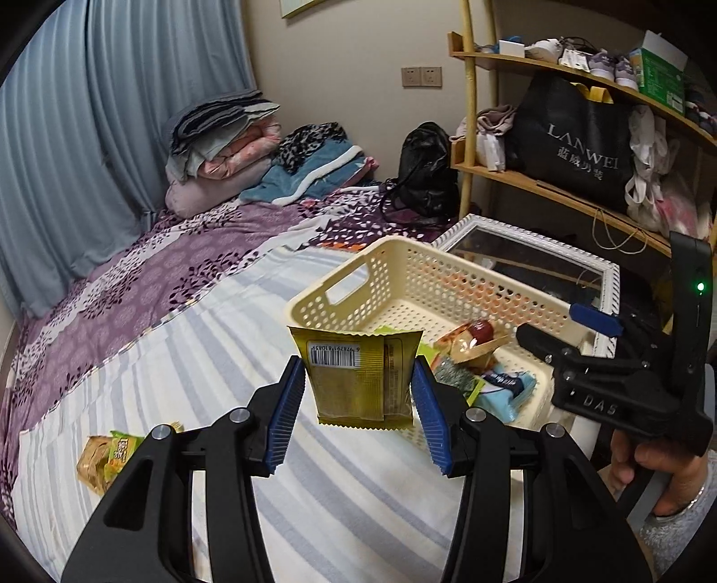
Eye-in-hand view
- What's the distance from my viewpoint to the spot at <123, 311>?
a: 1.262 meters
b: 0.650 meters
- b
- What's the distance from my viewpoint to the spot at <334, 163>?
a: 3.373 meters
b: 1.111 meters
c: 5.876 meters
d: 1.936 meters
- b
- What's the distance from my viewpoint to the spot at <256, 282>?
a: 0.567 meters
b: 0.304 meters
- a
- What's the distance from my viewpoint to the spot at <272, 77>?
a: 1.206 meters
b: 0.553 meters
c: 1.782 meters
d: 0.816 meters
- a
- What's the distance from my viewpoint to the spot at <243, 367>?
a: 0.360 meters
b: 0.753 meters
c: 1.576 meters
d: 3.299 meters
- a
